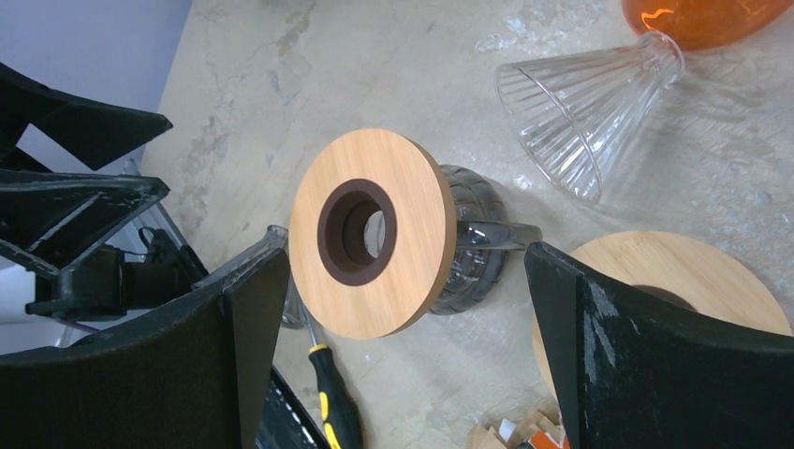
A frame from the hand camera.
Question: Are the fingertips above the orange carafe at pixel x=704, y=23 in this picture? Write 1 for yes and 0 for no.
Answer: 0

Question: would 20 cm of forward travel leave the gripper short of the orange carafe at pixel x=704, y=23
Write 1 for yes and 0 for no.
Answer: 0

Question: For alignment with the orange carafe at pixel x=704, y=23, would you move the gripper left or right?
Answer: Right

